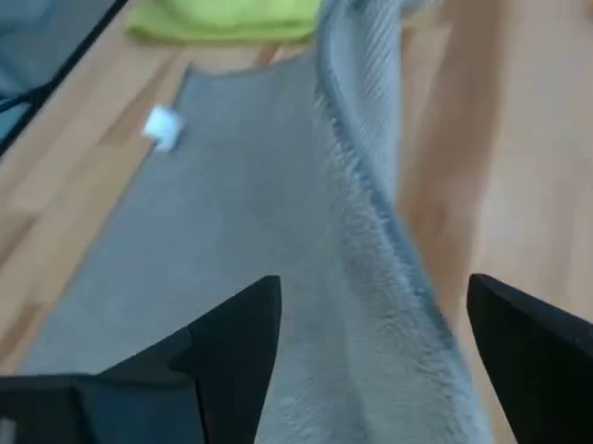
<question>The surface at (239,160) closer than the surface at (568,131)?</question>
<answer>No</answer>
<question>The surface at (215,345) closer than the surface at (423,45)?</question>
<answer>Yes</answer>
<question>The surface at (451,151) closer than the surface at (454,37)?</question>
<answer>Yes</answer>
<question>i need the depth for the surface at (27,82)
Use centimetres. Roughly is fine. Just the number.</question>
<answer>42</answer>
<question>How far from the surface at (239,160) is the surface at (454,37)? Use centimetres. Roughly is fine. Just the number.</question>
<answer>17</answer>
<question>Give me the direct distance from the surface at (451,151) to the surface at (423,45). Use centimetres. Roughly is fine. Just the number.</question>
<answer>10</answer>
